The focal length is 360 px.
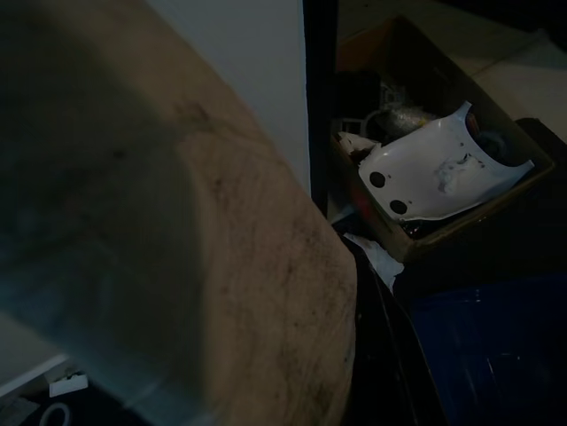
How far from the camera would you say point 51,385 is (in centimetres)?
77.1

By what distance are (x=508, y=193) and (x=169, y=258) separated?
2.361ft

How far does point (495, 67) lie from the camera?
3.108 feet

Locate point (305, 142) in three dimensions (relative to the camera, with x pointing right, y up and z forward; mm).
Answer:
(22, 92, 475)

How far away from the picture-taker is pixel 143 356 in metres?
0.06

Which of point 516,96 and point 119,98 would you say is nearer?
point 119,98

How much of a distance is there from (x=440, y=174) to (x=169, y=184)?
2.392ft

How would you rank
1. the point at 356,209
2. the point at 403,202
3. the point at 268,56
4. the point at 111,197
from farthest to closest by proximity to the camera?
the point at 356,209 → the point at 403,202 → the point at 268,56 → the point at 111,197

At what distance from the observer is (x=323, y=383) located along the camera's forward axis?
63mm

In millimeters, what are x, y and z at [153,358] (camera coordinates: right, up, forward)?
(-24, -26, 63)

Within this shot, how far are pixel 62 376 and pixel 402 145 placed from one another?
87.4 centimetres

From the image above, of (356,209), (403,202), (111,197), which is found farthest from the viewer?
(356,209)

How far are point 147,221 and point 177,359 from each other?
26 millimetres

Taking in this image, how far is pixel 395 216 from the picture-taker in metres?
0.64

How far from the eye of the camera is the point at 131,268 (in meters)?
0.06

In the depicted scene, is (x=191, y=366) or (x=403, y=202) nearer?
(x=191, y=366)

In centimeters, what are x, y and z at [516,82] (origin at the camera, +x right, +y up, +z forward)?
(59.0, 33.6, 92.2)

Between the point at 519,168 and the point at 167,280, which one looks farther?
the point at 519,168

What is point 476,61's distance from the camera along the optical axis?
3.159ft

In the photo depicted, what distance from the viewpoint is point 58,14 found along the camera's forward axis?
6.4 centimetres

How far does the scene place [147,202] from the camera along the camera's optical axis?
63mm

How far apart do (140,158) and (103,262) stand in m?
0.02
